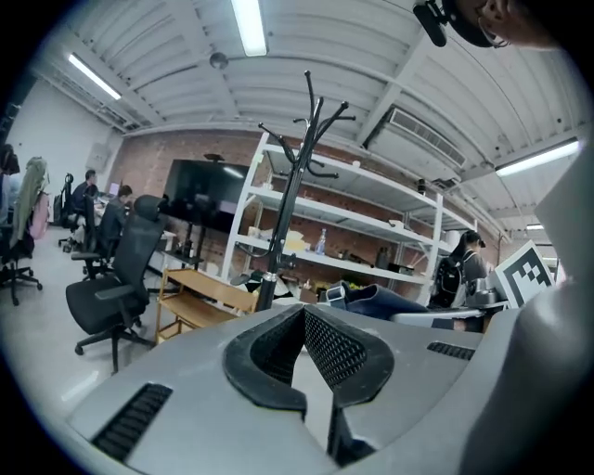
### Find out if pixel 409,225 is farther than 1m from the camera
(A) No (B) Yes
B

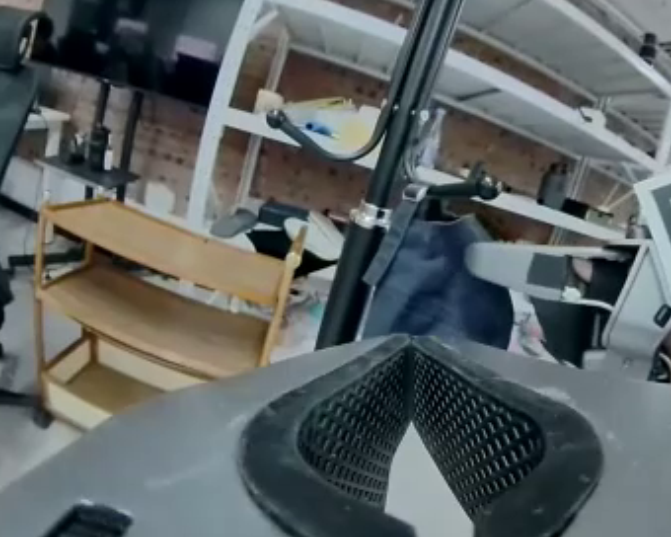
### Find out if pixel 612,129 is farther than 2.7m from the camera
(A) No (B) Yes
A

